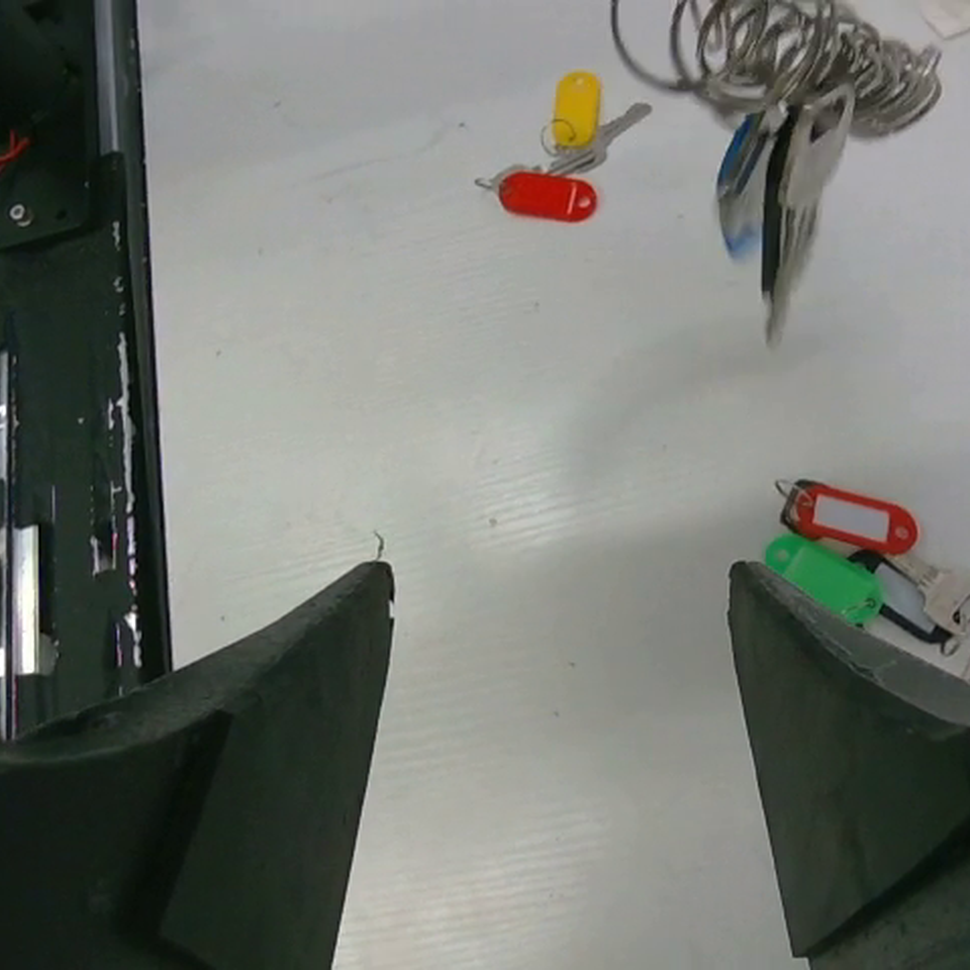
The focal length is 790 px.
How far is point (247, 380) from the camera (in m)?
0.38
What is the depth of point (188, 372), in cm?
38.4
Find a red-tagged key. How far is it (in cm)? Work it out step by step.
Location: (528, 192)
Endpoints: (500, 189), (596, 203)
Apparent span = sqrt((596 - 500)^2 + (203 - 189)^2) = 97 px
True span: about 4.8 cm
Distance = focal length * true span / apparent span = 790 * 4.8 / 97 = 39.1 cm
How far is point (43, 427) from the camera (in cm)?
38.2
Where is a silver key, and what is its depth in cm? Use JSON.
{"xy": [956, 597], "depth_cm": 30.7}
